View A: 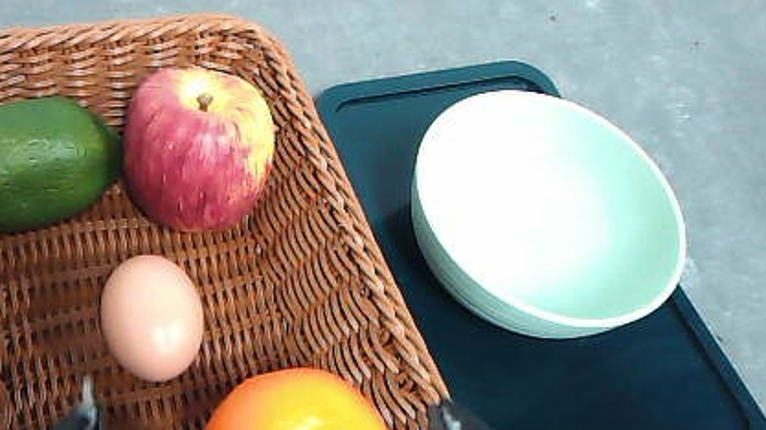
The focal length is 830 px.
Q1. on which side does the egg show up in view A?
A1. left

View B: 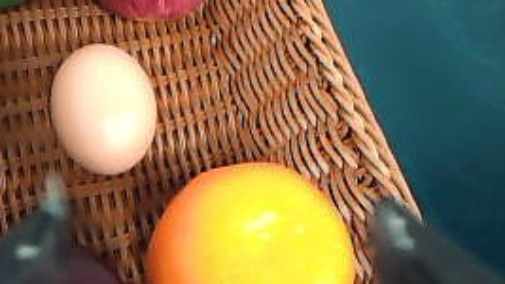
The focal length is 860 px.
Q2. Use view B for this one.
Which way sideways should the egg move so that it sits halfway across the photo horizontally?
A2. right

